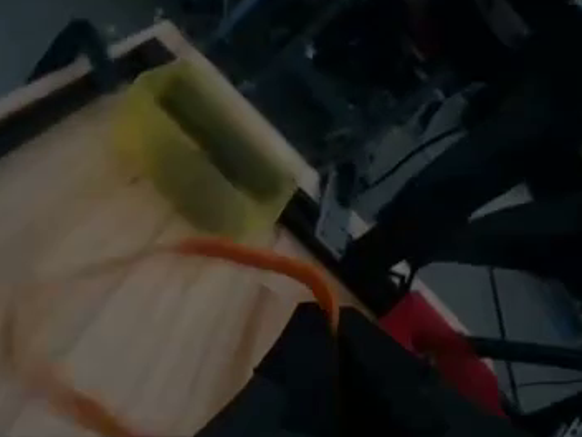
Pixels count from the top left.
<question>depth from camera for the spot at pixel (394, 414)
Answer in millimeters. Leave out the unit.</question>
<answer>64</answer>
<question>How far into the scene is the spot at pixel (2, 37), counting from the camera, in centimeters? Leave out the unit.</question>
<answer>175.1</answer>
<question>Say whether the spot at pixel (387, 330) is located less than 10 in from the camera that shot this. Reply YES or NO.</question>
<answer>NO</answer>
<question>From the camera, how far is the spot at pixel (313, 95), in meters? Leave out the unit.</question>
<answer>2.916</answer>
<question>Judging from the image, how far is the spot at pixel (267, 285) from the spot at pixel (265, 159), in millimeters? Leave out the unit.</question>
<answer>143</answer>
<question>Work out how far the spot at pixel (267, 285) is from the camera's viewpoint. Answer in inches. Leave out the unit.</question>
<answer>22.2</answer>
